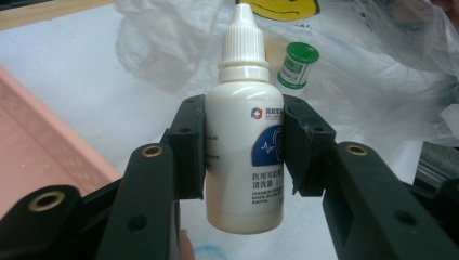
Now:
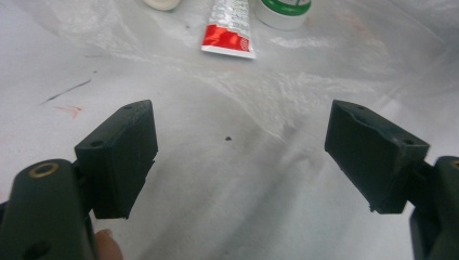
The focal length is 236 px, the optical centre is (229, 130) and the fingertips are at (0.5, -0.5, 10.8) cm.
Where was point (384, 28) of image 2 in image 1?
[351, 92]
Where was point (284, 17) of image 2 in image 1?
[291, 90]
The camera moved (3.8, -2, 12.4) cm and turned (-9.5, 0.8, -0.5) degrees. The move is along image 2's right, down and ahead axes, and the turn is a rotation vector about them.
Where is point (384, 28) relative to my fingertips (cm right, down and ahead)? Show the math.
Same point in image 1: (351, 92)
Lens distortion: small
With the camera's turn undone = (351, 92) rotated by (9.5, -0.8, 0.5) degrees = (352, 52)
Parallax in x = 352 - 384 = -32 px
Pixels from centre = 352 - 229 = 123 px
Depth = (focal length · move right - pixels from centre · move ahead) / parallax = (236 · 3.8 - 123 · 12.4) / (-32) = (896.8 - 1525.2) / (-32) = -628.4 / (-32) = 19.6 cm
Right of the camera ≈ 13.1 cm
Down from the camera ≈ -8.5 cm
Offset = (right, down, depth) - fingertips = (13.1, -8.5, 19.6) - (0.5, -0.5, 10.8) = (12.6, -8.0, 8.8) cm
If I closed now, would that point be between the fingertips? no
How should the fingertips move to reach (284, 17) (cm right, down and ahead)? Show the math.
Same point in image 1: (291, 90)
Lens distortion: small
With the camera's turn undone = (291, 90) rotated by (9.5, -0.8, 0.5) degrees = (291, 49)
Parallax in y = 49 - 17 = 32 px
Pixels from centre = 49 - 130 = -81 px
Depth = (focal length · move down - pixels from centre · move ahead) / parallax = (236 · (-2) - (-81) · 12.4) / 32 = (-472 - (-1004.4)) / 32 = 532.4 / 32 = 16.6 cm
Right of the camera = (x - centre x) · depth / focal length = (284 - 229) · 16.6 / 236 = 3.9 cm
Down from the camera = (y - centre y) · depth / focal length = (17 - 130) · 16.6 / 236 = -7.9 cm
Offset = (right, down, depth) - fingertips = (3.9, -7.9, 16.6) - (0.5, -0.5, 10.8) = (3.4, -7.4, 5.8) cm
If I closed now, would that point be between the fingertips? no
